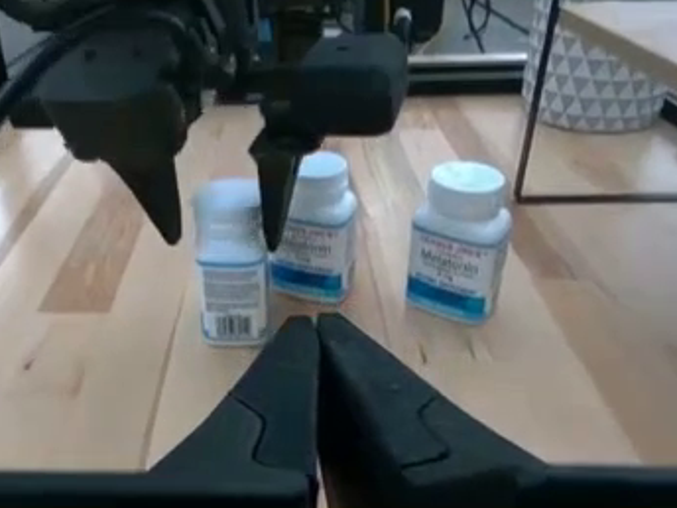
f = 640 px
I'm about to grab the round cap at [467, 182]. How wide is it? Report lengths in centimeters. 3.8 cm
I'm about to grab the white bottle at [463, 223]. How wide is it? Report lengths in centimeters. 5.0 cm
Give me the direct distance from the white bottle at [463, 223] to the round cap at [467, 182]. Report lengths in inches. 0.9 in
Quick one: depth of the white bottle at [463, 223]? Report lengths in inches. 13.4 in
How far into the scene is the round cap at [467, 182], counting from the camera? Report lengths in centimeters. 34.0 cm
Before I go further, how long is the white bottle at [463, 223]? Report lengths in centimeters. 9.0 cm
